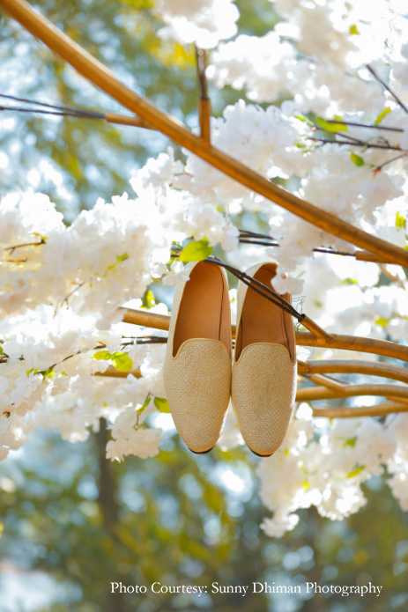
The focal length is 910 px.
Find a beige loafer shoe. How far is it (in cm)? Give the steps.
Location: (263, 365)
Edges: (261, 265), (264, 455)
Size in pixels = √((264 − 261)² + (455 − 265)²) = 190 px
True size ≈ 28.0 cm
Depth = focal length × true size ÷ size in pixels = 910 × 28.0 ÷ 190 = 134.1 cm
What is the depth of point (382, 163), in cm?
115.8
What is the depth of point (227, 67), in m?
1.131
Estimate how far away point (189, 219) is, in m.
1.184
